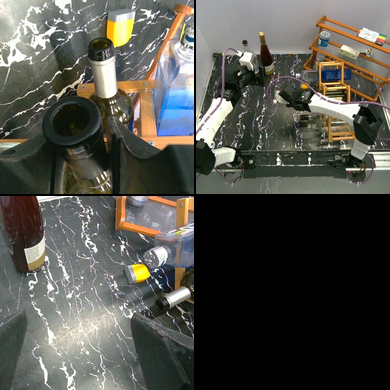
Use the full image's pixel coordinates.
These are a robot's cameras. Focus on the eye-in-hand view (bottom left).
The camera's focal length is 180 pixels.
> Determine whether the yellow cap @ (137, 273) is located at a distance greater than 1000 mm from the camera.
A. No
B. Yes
A
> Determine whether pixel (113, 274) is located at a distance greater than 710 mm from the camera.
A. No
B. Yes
A
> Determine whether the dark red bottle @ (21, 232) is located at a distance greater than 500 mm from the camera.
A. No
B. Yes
A
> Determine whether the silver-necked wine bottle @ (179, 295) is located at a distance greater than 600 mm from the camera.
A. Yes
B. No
B
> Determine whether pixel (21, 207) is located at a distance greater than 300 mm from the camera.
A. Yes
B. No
B
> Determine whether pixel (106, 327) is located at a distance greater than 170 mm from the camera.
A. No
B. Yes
B
